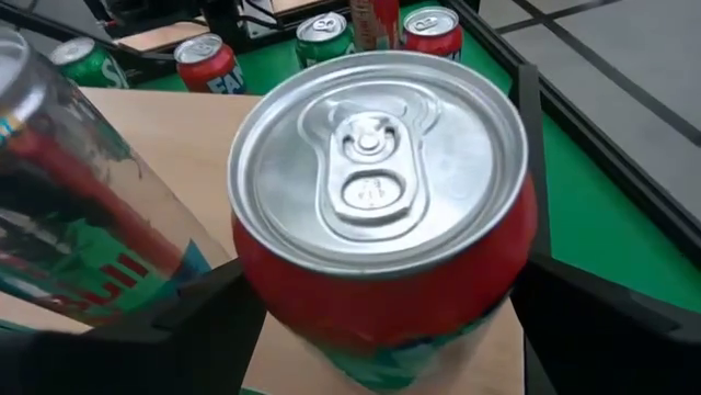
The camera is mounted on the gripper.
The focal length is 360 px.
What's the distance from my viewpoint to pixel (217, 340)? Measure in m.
approximately 0.072 meters

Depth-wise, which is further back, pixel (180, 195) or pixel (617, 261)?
pixel (617, 261)

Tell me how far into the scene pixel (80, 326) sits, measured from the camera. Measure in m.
approximately 0.194 meters

